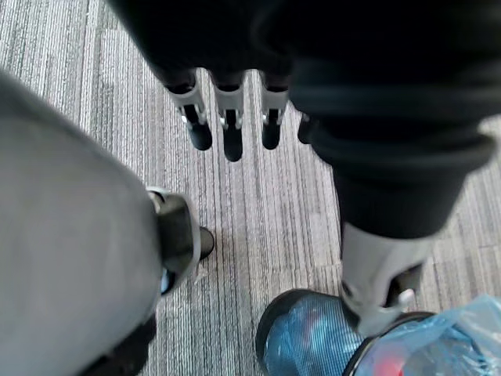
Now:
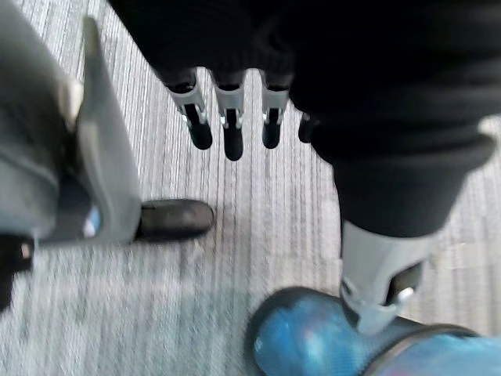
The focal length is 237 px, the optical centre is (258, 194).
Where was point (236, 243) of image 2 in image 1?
[236, 261]
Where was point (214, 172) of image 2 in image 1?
[210, 198]
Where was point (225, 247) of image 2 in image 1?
[226, 266]
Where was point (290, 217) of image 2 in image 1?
[282, 232]
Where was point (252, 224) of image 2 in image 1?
[248, 242]
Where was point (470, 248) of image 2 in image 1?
[447, 243]
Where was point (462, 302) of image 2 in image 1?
[443, 293]
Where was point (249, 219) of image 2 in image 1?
[245, 238]
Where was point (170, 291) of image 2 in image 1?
[181, 311]
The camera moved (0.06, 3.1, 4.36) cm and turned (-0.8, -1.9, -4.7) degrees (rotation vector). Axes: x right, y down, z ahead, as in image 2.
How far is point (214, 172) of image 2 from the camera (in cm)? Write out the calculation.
Same point in image 1: (210, 198)
Lens distortion: small
With the camera's turn undone = (210, 198) rotated by (0.8, 1.9, 4.7) degrees = (218, 191)
Parallax in y = 191 - 172 = 19 px
Pixels from centre = 191 - 194 = -3 px
Depth = (focal length * move down - pixels from centre * move ahead) / parallax = (237 * 3.1 - (-3) * 4.36) / 19 = (734.7 - (-13.08)) / 19 = 747.78 / 19 = 39.4 cm
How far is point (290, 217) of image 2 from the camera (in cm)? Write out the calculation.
Same point in image 1: (282, 232)
Lens distortion: small
With the camera's turn undone = (282, 232) rotated by (0.8, 1.9, 4.7) degrees = (287, 231)
Parallax in y = 231 - 217 = 14 px
Pixels from centre = 231 - 194 = 37 px
Depth = (focal length * move down - pixels from centre * move ahead) / parallax = (237 * 3.1 - 37 * 4.36) / 14 = (734.7 - 161.32) / 14 = 573.38 / 14 = 41.0 cm
